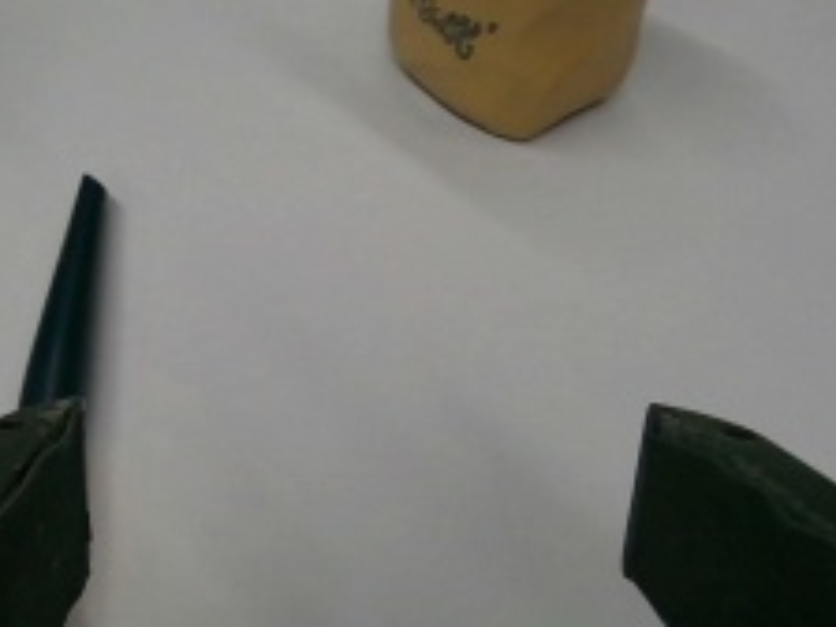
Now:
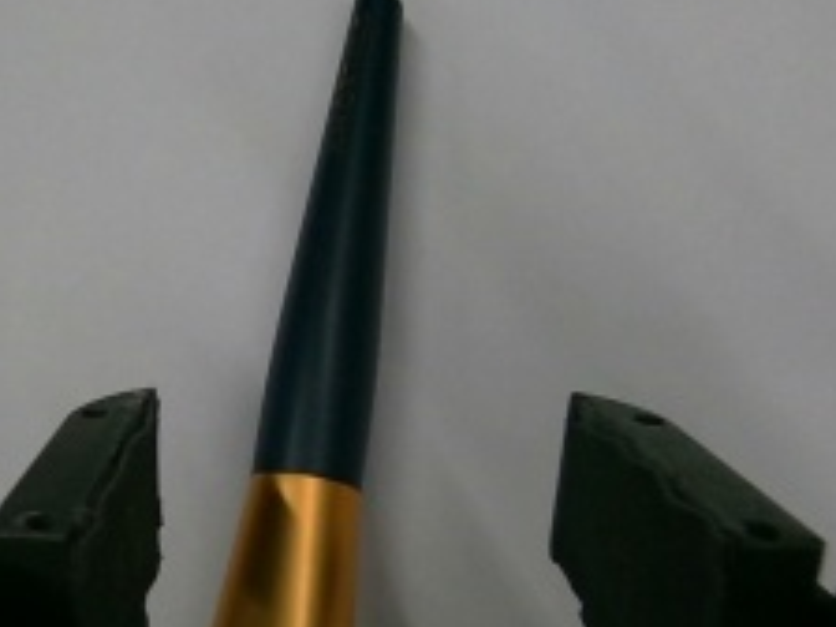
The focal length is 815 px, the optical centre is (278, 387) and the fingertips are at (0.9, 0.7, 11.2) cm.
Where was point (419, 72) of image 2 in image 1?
[126, 228]
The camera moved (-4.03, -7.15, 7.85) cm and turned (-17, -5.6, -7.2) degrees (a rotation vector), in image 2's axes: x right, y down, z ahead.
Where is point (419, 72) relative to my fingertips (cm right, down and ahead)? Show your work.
Match in image 1: (126, 228)
Lens distortion: small
Corrected for the turn = (126, 228) rotated by (17, 5.6, 7.2) degrees = (234, -58)
Shift in x = 234 - 419 = -185 px
Pixels from centre = 234 - 278 = -44 px
Depth = (focal length * move right - pixels from centre * move ahead) / shift = (815 * (-4.03) - (-44) * 7.85) / (-185) = (-3284.45 - (-345.4)) / (-185) = -2939.05 / (-185) = 15.9 cm
Right of the camera = (x - centre x) * depth / focal length = (419 - 278) * 15.9 / 815 = 2.8 cm
Down from the camera = (y - centre y) * depth / focal length = (72 - 387) * 15.9 / 815 = -6.1 cm
Offset = (right, down, depth) - fingertips = (2.8, -6.1, 15.9) - (0.9, 0.7, 11.2) = (1.9, -6.8, 4.7) cm
Would closing now pinch that exact spot? no
